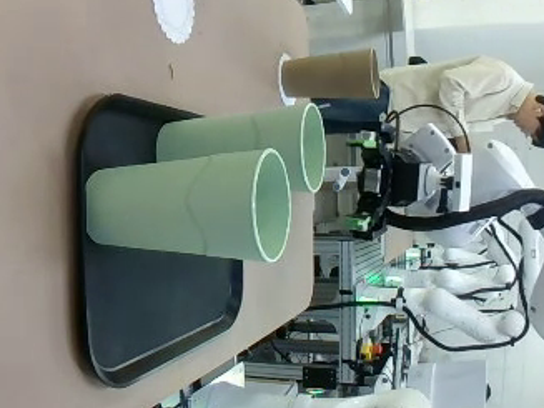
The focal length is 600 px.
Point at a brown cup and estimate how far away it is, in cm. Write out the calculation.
Position in the image: (331, 72)
Opposite edges: (280, 74), (378, 74)
Span in pixels = 378 − 280 = 98 px
Actual span ≈ 16.6 cm
Depth = focal length × actual span ÷ span in pixels = 600 × 16.6 ÷ 98 = 101.6 cm
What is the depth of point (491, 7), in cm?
317.2
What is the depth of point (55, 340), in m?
0.47
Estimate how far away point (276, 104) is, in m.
1.00
